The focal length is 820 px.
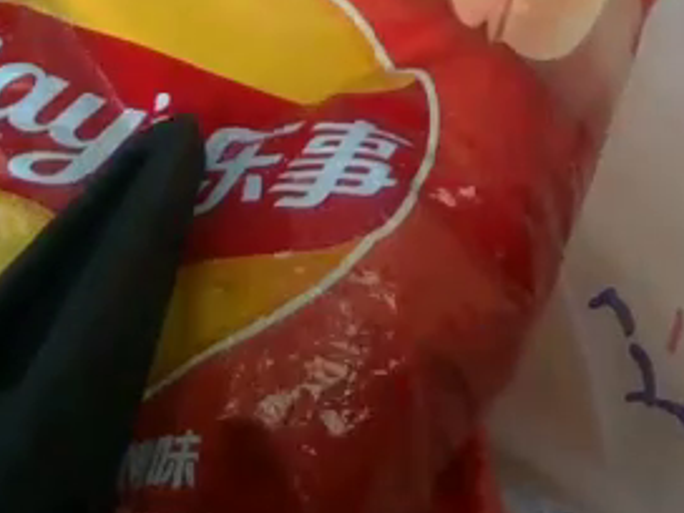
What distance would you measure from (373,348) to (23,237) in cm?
4.7

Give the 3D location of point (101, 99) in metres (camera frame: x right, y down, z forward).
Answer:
(-0.034, -0.023, 0.127)

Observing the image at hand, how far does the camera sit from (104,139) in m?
0.12

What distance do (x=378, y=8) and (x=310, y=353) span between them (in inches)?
2.23

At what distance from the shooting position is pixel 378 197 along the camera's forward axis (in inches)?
4.37

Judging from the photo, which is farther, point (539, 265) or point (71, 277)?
point (539, 265)

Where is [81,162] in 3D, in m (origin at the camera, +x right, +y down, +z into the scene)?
(-0.035, -0.013, 0.121)

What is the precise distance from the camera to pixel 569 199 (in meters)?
0.13

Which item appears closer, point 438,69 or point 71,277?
point 71,277

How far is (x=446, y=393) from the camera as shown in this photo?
0.11 m

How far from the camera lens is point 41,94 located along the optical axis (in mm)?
126

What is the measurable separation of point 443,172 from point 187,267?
0.119 feet

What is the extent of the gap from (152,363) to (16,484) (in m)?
0.03

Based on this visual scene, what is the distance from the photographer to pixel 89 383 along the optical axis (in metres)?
0.09

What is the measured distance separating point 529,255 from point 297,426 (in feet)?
0.15

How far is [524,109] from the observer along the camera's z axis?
0.13 metres

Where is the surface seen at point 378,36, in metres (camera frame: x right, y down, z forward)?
(0.006, -0.034, 0.125)

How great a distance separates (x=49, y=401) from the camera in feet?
0.26

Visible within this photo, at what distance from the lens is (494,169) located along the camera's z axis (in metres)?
0.12
